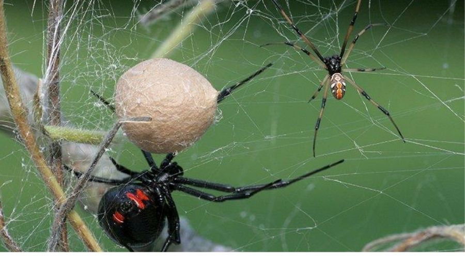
How far away does the tan silk egg sac seen at (165, 105) sit from the point where this was shot?
10.1 centimeters.
How far away does the black spider seen at (156, 199) sit from the point where this was shot?
12.6 centimeters.
How far away does the point at (91, 197) sit from the point where this was shot?
13.0 centimeters.
How far away does the point at (33, 110) sit from the point where this was shot?
10.0 centimeters.
How far away does the point at (169, 46) sit from the point where this was shot?
11.0 centimeters.
How far away does the point at (107, 115) sit from the point where this was shot?
11.3 centimeters.
